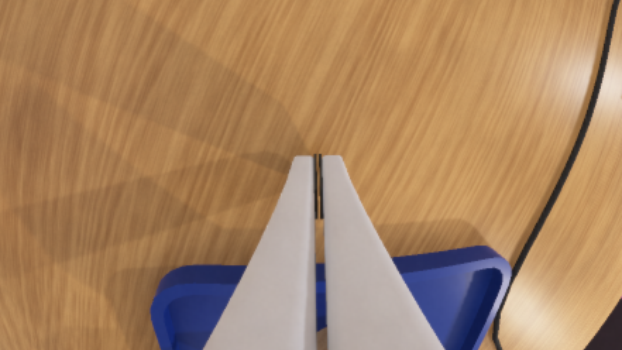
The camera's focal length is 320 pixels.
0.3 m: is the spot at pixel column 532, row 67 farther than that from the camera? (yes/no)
no
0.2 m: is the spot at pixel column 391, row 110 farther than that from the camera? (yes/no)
no
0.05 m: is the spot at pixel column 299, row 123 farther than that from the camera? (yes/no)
yes
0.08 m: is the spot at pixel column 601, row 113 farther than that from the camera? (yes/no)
yes
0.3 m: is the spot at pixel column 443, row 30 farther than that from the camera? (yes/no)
no
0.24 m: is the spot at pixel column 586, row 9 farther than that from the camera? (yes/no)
no
